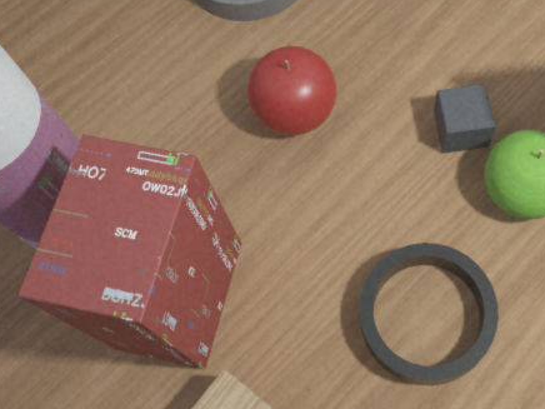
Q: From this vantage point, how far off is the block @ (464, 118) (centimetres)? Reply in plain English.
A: Estimated at 52.4 cm.
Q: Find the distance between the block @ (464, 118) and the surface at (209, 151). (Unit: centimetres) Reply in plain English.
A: Around 20.2 cm, point to point.
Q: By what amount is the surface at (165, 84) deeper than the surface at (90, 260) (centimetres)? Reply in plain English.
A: That's about 21.9 cm.
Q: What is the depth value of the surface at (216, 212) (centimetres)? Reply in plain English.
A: It's about 46.8 cm away.
